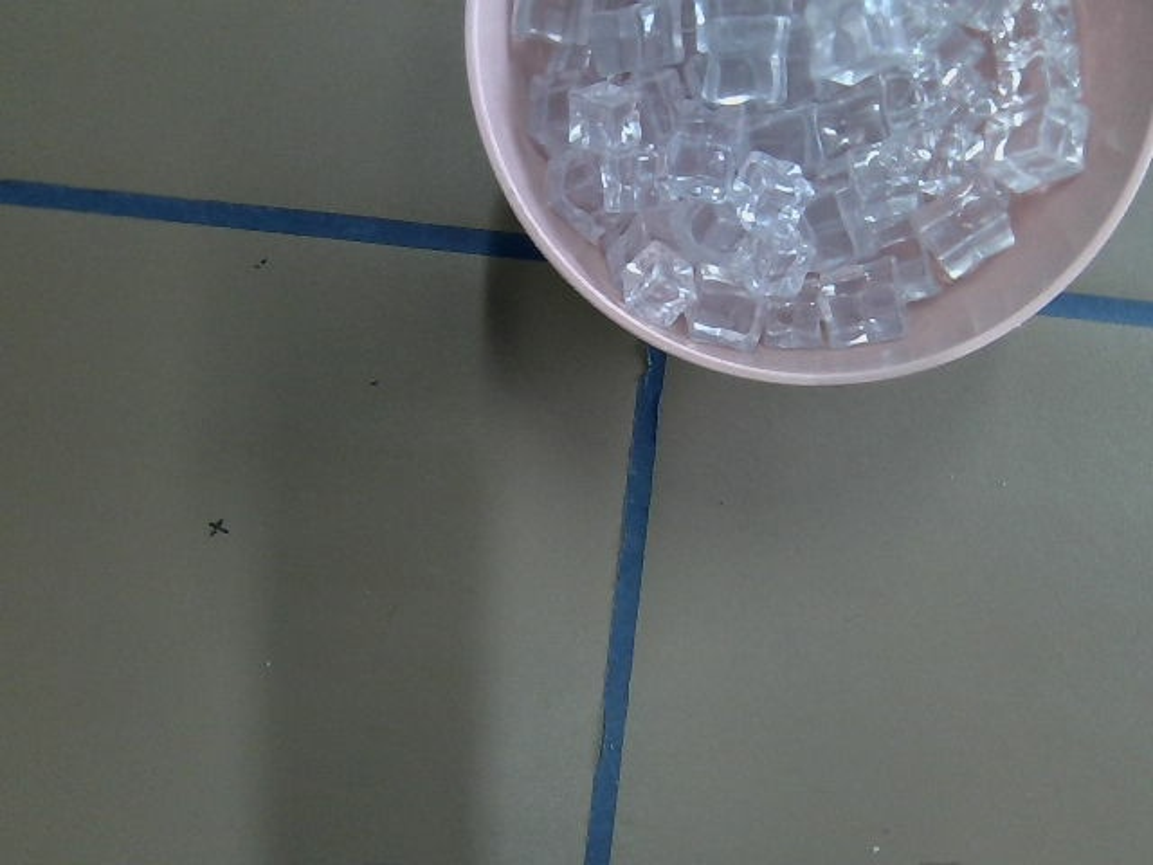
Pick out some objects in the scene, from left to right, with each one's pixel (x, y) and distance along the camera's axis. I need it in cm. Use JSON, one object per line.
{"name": "clear plastic cube", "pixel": [548, 110], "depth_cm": 27.5}
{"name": "clear plastic cube", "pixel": [573, 179], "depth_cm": 27.7}
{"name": "clear plastic cube", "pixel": [604, 116], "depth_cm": 27.3}
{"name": "clear plastic cube", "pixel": [633, 181], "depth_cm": 27.4}
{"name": "clear plastic cube", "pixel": [658, 285], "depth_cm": 27.4}
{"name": "clear plastic cube", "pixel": [707, 146], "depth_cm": 27.0}
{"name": "clear plastic cube", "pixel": [716, 233], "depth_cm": 27.3}
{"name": "clear plastic cube", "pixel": [726, 310], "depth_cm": 27.6}
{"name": "clear plastic cube", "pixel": [768, 191], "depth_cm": 27.0}
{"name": "clear plastic cube", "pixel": [795, 321], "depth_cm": 27.8}
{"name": "clear plastic cube", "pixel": [824, 226], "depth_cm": 27.3}
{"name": "clear plastic cube", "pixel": [853, 40], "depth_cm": 26.3}
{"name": "clear plastic cube", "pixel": [854, 119], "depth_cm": 26.8}
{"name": "clear plastic cube", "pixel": [858, 305], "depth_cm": 27.5}
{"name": "clear plastic cube", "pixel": [964, 227], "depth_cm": 27.1}
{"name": "clear plastic cube", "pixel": [1040, 150], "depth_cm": 26.5}
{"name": "pink bowl", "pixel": [1060, 231], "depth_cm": 25.2}

